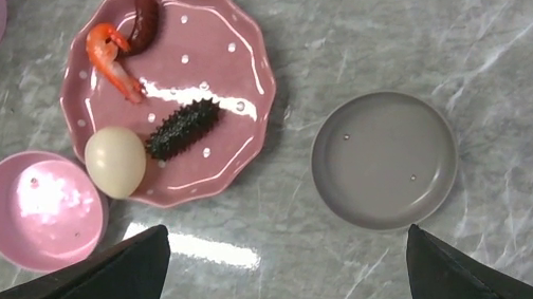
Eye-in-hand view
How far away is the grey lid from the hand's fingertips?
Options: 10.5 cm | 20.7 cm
20.7 cm
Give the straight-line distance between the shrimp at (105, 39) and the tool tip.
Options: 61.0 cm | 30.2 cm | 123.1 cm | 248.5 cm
30.2 cm
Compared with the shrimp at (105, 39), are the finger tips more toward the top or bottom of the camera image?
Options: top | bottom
bottom
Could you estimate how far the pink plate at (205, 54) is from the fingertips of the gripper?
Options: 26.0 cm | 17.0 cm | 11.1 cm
26.0 cm
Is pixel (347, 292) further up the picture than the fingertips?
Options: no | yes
no
